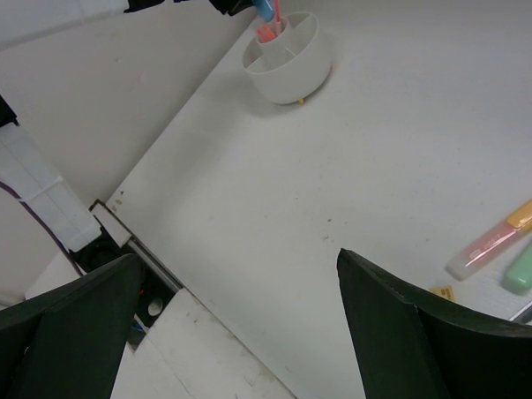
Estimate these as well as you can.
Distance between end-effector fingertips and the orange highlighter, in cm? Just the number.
34.8
